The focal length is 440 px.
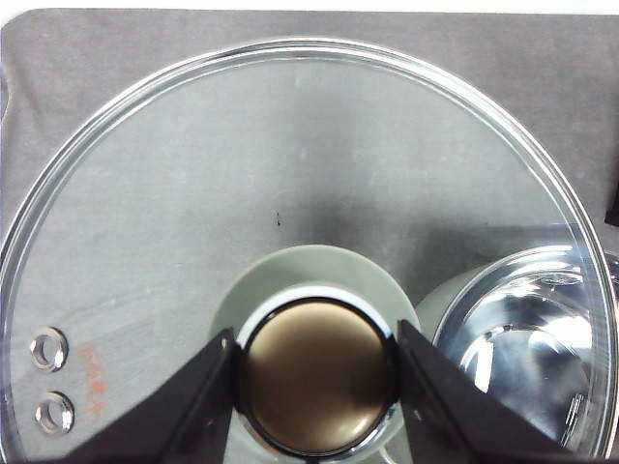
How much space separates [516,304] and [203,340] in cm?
30.0

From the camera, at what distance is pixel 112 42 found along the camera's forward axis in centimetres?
56.0

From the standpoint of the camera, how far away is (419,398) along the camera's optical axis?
0.328 ft

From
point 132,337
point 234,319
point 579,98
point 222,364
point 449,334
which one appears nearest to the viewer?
point 222,364

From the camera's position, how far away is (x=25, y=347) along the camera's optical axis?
44.4cm

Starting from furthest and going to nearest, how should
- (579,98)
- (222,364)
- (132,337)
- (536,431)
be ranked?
(579,98) > (132,337) > (222,364) > (536,431)

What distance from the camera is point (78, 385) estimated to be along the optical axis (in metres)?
0.436

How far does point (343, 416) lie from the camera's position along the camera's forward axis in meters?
0.111

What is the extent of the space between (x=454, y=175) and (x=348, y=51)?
370 mm

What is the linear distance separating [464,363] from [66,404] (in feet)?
1.236

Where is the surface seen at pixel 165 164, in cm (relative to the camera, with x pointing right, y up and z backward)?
(-18.1, 7.7, -51.0)

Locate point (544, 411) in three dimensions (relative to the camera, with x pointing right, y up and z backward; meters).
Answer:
(0.168, -0.136, -0.334)

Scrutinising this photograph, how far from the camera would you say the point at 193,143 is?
0.520 metres

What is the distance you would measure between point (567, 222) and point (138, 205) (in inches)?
17.28

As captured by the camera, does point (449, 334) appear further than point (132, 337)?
No

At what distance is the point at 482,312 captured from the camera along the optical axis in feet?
1.154

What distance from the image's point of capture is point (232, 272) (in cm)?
47.5

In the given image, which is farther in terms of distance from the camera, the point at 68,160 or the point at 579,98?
the point at 579,98

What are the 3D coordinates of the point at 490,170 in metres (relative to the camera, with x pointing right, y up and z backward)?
(0.198, 0.071, -0.517)

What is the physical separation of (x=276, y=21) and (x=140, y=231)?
1.056 feet

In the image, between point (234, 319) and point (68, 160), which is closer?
point (234, 319)

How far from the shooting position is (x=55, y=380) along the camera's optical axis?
43.6 centimetres
